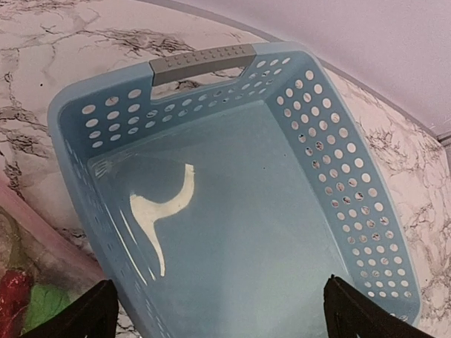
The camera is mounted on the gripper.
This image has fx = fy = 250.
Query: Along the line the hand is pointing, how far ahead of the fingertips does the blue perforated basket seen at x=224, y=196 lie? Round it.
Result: Looks like 0.12 m.
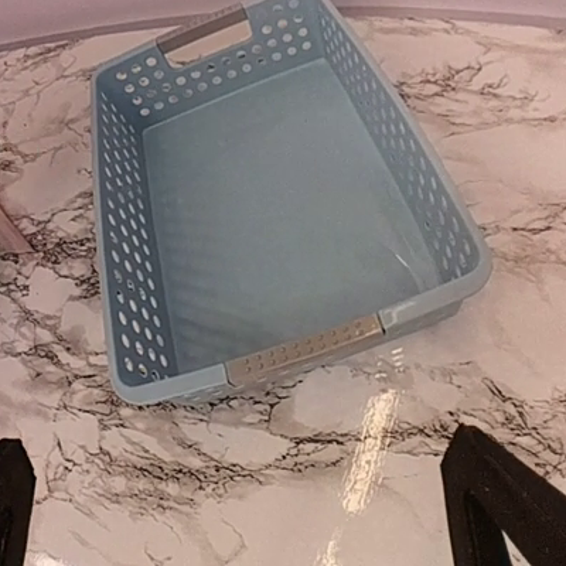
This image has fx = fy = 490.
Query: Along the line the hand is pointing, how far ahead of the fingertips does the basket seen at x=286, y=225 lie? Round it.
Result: Looks like 0.26 m.
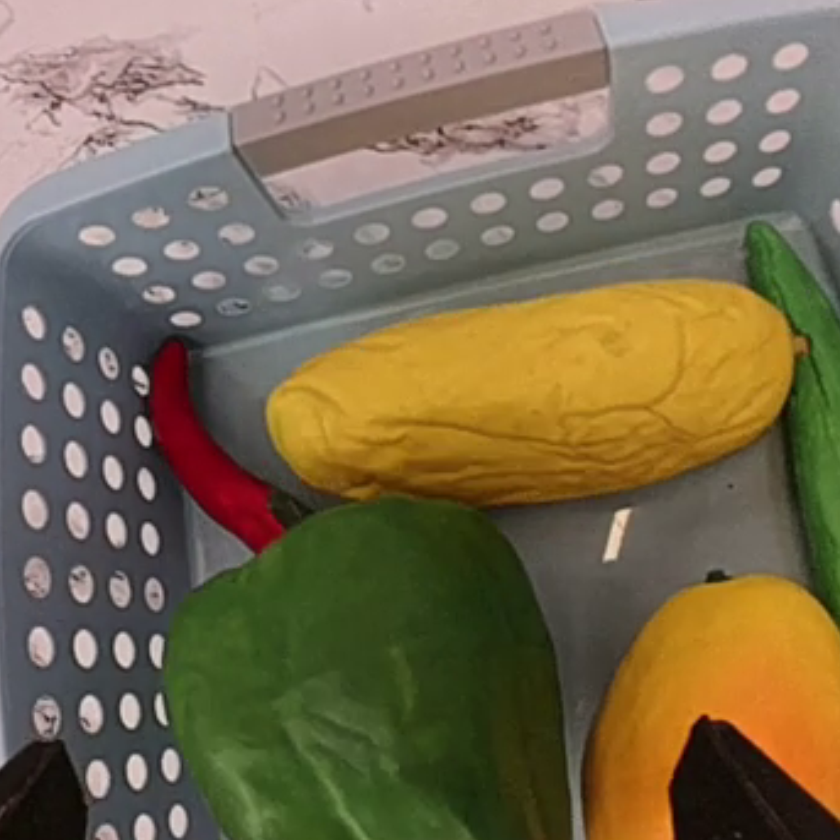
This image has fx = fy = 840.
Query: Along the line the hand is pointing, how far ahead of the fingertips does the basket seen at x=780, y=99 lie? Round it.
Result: Looks like 0.12 m.
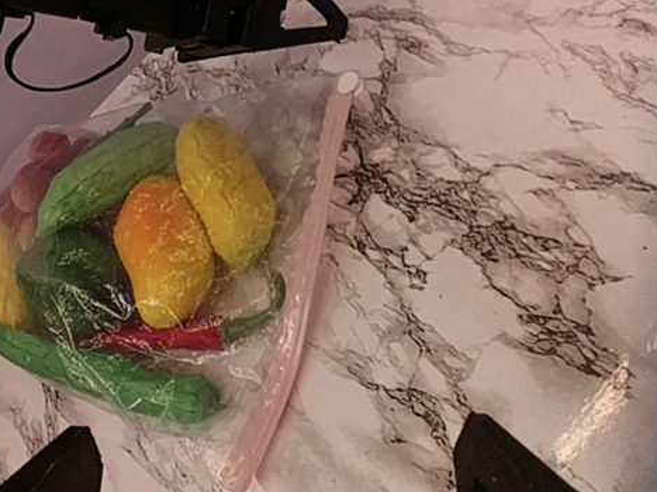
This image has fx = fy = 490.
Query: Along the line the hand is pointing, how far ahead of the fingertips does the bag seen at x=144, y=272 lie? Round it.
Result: Looks like 0.18 m.
